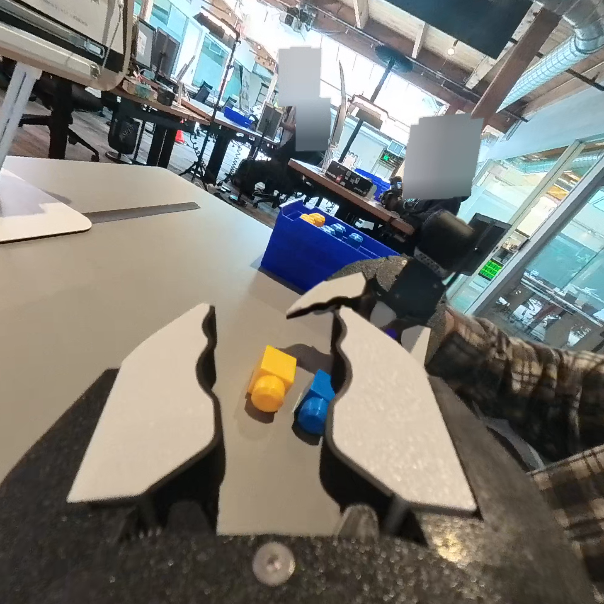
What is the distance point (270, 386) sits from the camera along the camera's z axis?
0.264 meters

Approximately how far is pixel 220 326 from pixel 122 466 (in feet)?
0.986

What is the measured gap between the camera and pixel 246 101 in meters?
4.530

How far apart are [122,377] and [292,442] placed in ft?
0.679

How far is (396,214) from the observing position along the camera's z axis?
1968 millimetres

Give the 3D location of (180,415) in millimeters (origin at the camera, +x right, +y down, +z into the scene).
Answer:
(-29, 27, 73)

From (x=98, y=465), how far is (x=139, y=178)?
0.714 meters

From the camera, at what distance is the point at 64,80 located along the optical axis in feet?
6.561

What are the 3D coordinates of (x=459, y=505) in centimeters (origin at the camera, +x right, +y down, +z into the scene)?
(2.9, 3.8, 6.1)

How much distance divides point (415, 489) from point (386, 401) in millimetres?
23

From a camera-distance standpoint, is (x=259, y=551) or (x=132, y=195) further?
(x=132, y=195)

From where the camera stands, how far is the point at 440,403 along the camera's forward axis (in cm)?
8.5

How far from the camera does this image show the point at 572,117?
4.885 metres

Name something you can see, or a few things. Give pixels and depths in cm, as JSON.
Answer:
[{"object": "table", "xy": [8, 345], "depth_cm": 20.8}, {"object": "yellow block", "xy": [273, 377], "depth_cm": 27.5}]

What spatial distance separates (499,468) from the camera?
69mm

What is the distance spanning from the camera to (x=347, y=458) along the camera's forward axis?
0.221 feet
